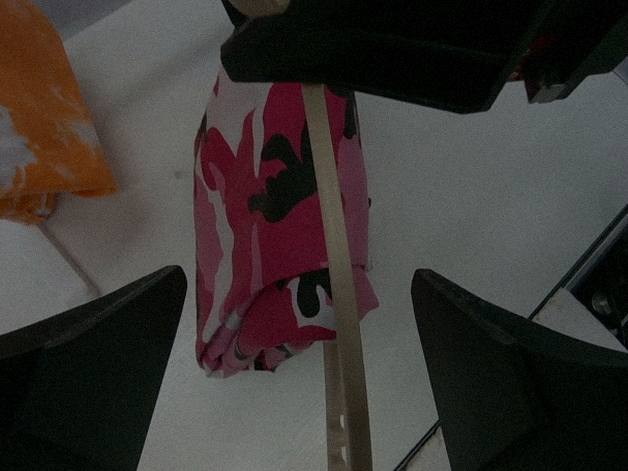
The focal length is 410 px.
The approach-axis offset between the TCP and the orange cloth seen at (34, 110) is 213 millimetres.
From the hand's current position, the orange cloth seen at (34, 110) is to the left.
